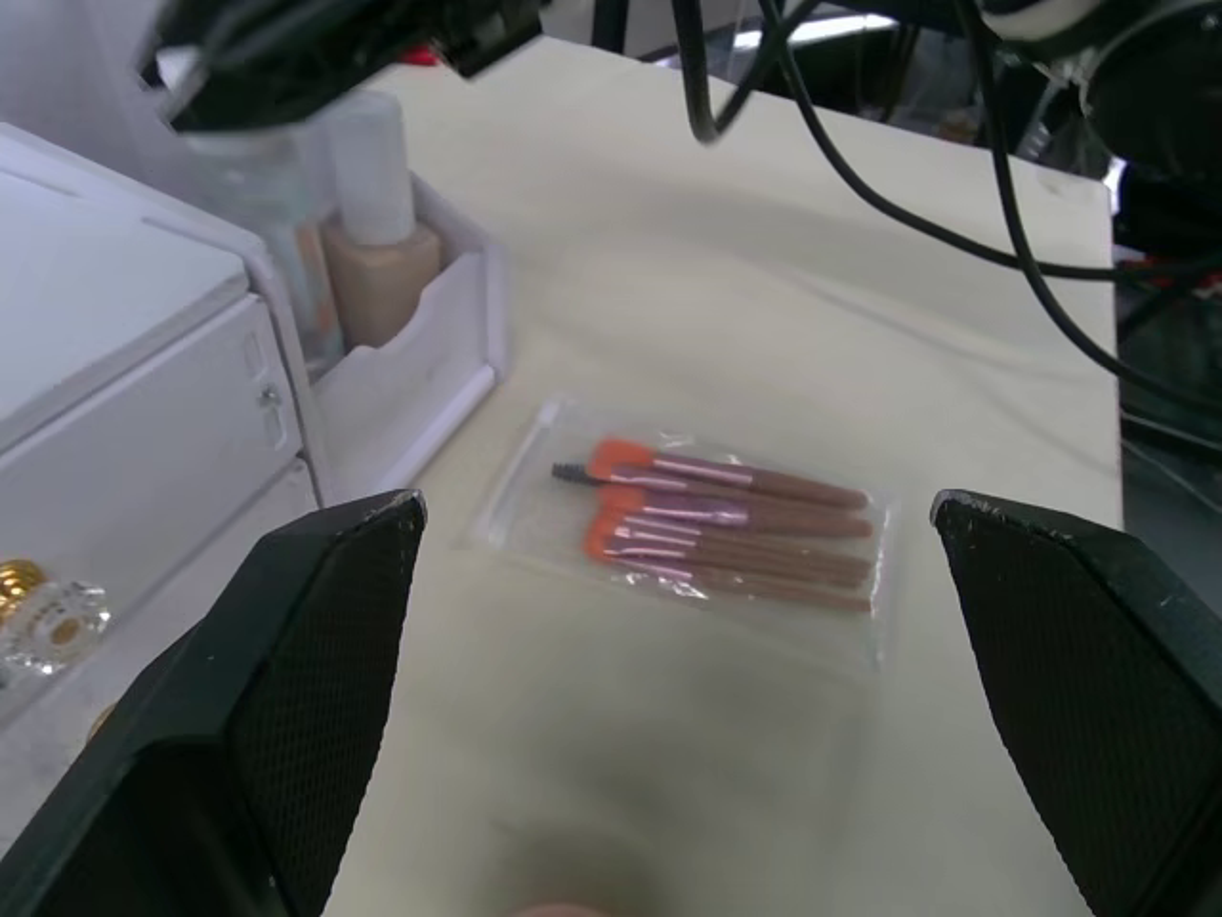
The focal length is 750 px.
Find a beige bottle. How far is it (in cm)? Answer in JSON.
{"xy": [384, 256], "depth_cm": 26.3}
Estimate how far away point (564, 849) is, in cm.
20.3
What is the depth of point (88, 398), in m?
0.148
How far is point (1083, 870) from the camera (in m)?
0.069
